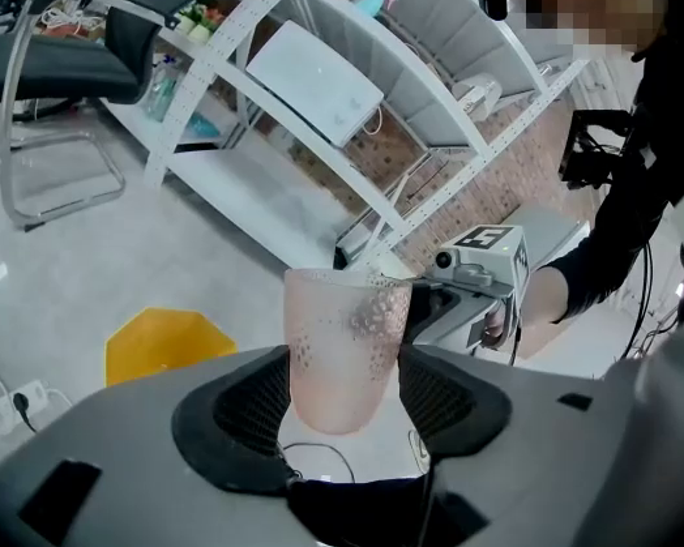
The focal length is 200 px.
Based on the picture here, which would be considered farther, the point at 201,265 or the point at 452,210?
the point at 452,210

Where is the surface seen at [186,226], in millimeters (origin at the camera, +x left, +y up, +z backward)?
(657, 182, -691)

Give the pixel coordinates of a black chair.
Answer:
(58, 50)

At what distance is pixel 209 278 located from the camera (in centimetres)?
66.4

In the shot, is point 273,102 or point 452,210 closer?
point 273,102

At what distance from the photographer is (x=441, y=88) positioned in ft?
1.386

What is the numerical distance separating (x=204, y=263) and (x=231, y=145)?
919 millimetres

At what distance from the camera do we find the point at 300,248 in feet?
2.898

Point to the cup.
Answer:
(345,347)

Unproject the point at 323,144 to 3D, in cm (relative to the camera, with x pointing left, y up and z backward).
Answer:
(6.4, 42.3, -56.5)

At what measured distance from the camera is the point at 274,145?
109.7 centimetres

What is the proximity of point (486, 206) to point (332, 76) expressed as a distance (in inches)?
53.39

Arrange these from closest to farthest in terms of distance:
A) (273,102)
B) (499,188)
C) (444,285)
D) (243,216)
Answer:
(444,285) → (273,102) → (243,216) → (499,188)

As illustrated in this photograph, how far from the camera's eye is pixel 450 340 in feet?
0.399

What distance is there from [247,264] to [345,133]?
67.6 centimetres

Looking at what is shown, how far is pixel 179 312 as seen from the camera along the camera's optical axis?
285 millimetres

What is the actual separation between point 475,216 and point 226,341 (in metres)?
1.623

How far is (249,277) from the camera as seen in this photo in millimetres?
816

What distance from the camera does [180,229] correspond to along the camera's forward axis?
66.6 centimetres
